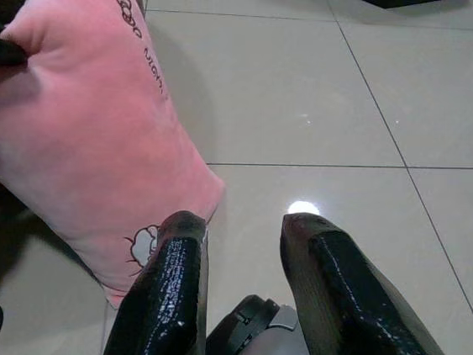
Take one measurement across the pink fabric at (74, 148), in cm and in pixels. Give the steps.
Real span ≈ 21.3 cm
Endpoints: (21, 199), (160, 69)
Apparent span = sqrt((160 - 21)^2 + (199 - 69)^2) = 190 px
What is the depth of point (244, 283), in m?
0.515
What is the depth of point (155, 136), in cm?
39.9
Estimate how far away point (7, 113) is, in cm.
30.3
